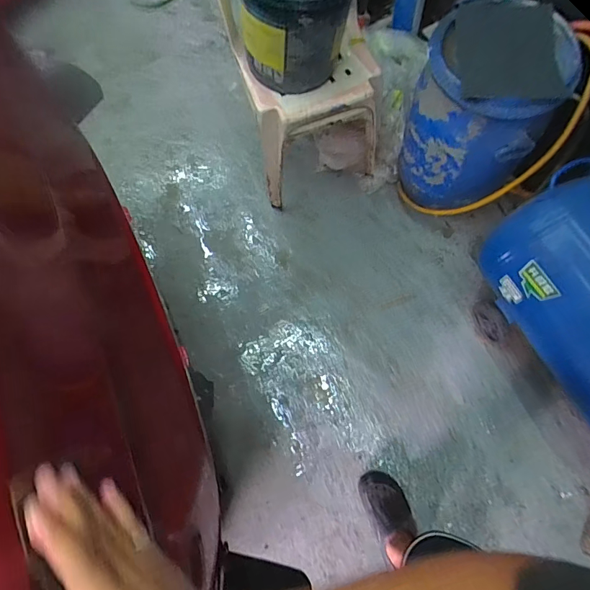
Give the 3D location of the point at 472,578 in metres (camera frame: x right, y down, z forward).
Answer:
(0.128, 0.204, 0.299)

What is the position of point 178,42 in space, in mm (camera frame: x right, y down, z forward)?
(-551, -1193, 1900)

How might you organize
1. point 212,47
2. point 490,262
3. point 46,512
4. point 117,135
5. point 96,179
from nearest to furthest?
point 46,512 → point 96,179 → point 490,262 → point 117,135 → point 212,47

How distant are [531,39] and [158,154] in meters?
1.369

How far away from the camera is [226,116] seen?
176.7 centimetres

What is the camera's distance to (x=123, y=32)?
1862 mm

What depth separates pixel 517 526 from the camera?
3.904 feet

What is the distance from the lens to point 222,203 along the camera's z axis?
1565 millimetres

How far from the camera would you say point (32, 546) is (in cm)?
25.0

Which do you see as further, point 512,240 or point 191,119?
point 191,119

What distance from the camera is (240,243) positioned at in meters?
1.496

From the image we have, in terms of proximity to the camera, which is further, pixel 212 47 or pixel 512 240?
pixel 212 47

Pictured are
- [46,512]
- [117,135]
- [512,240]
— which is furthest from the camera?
[117,135]

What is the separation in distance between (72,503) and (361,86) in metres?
1.243

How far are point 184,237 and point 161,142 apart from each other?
532 mm

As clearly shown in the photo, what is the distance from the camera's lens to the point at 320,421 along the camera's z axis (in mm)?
1287

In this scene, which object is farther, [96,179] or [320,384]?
[320,384]

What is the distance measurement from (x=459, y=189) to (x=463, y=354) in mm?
547

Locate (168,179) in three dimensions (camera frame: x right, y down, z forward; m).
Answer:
(-0.506, -0.466, 1.627)

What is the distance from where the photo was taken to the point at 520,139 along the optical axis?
108.7 centimetres

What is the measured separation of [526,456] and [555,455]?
86 millimetres

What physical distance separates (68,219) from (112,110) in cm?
134.8

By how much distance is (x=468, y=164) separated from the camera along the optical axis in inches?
48.64
